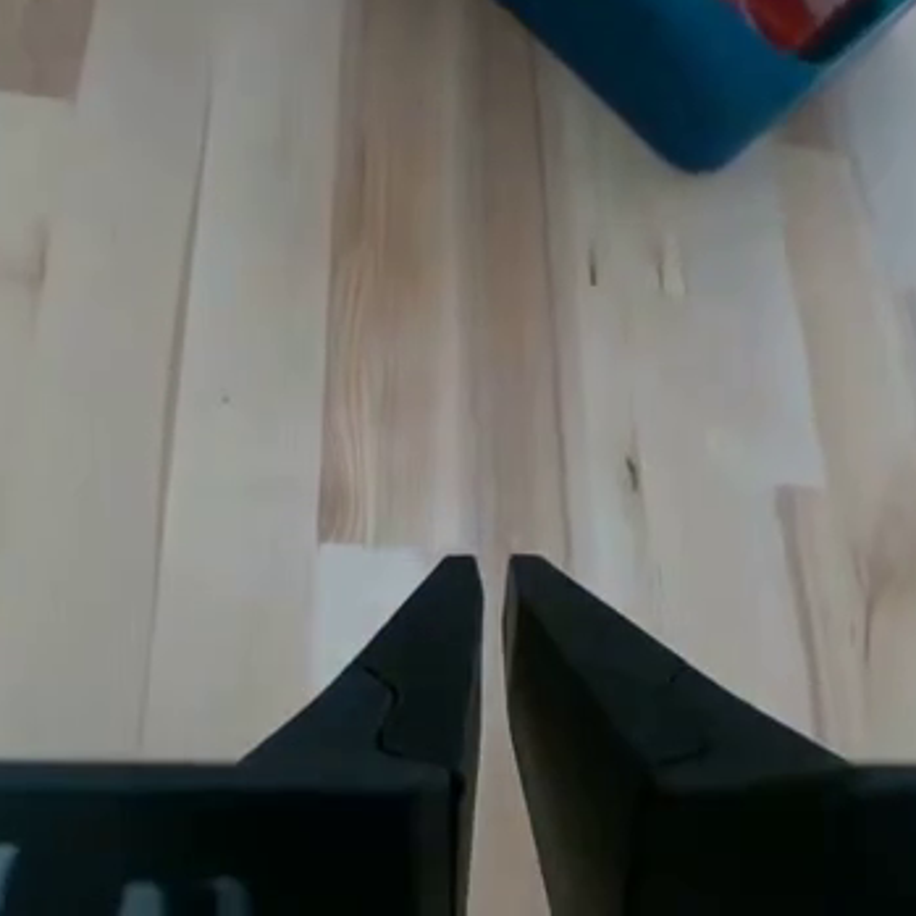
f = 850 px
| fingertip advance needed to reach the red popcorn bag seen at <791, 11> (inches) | 8.9 |
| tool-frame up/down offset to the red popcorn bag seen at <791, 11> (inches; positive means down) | -3.7 |
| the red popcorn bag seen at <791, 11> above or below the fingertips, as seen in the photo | above |
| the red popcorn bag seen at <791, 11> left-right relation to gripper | right |
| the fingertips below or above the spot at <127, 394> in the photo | below |
